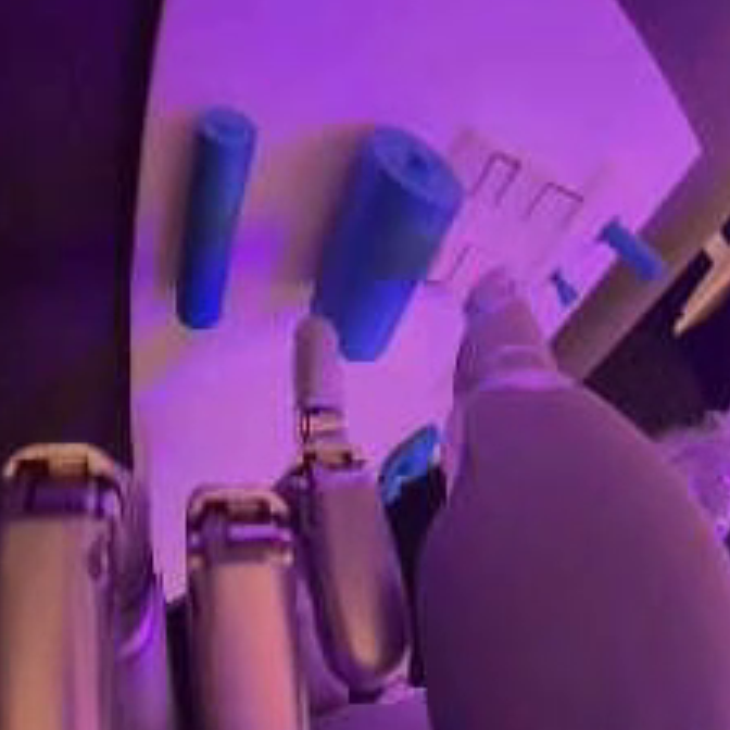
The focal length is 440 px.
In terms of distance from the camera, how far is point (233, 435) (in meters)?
0.204

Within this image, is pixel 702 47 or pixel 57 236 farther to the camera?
pixel 702 47

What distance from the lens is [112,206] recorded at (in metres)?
0.111

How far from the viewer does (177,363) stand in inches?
6.15

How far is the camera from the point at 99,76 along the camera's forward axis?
3.41 inches

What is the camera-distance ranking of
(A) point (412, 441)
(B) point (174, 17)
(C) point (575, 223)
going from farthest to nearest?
(A) point (412, 441) → (C) point (575, 223) → (B) point (174, 17)

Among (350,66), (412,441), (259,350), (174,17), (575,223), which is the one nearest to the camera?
(174,17)

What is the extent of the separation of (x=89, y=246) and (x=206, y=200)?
0.134 ft

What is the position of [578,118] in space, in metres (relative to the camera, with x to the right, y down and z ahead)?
(0.095, -0.095, 0.179)

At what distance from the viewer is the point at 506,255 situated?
201 mm

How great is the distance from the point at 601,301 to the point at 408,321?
0.319 metres

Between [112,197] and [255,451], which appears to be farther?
[255,451]

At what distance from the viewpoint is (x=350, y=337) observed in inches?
5.94

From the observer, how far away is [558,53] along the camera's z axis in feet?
0.475

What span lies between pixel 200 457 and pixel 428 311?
0.425ft

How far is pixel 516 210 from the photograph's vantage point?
7.02 inches

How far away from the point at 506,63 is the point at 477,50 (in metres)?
0.016

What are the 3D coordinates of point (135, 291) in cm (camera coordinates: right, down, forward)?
(-7.0, -1.9, 12.6)

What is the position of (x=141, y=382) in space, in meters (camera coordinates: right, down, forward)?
(-0.082, 0.003, 0.152)

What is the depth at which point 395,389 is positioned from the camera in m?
0.279

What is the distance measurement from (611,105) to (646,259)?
10.2cm

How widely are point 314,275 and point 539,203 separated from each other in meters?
0.099
